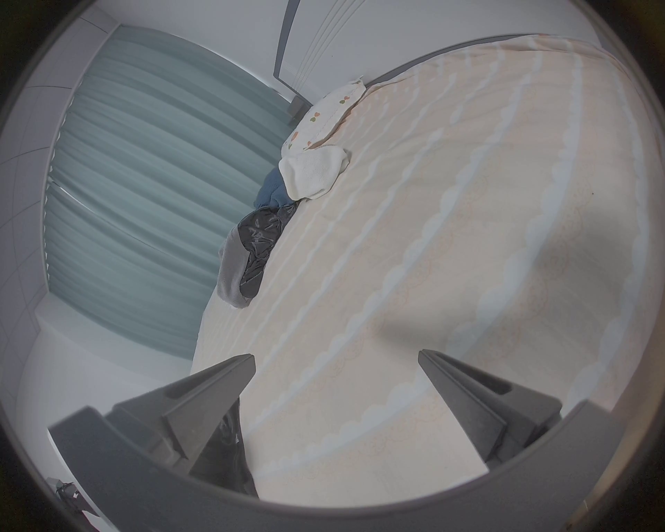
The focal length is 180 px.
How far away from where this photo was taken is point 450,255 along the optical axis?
12.0 centimetres

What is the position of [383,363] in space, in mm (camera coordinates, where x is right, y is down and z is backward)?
(40, 75, -126)

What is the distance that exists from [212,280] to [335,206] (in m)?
1.810

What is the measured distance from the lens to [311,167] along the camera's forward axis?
12.95 inches

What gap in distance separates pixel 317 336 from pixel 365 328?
0.219 ft

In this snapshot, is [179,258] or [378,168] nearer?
[378,168]

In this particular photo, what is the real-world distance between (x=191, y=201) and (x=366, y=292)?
1687 mm

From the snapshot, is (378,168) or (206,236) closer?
(378,168)

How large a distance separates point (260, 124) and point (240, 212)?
29.64 inches

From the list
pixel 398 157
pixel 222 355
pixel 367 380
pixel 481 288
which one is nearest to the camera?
pixel 481 288

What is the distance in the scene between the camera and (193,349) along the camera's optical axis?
1.939 metres

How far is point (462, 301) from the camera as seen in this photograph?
0.101m

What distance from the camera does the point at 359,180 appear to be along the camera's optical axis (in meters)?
0.269

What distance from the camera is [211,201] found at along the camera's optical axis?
1.279 metres

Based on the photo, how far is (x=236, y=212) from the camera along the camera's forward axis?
1.403 meters

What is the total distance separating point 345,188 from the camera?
0.294 meters

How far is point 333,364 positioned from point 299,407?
2.84 inches

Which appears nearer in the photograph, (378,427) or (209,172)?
(378,427)

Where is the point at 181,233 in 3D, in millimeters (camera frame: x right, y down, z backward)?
(-1336, -288, -1293)

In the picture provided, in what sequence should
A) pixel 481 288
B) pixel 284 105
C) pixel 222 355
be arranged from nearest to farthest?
pixel 481 288
pixel 222 355
pixel 284 105

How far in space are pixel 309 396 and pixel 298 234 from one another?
292mm

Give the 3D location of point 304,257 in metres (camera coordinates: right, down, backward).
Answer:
(-0.045, -0.015, -0.299)

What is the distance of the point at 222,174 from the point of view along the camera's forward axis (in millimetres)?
1211
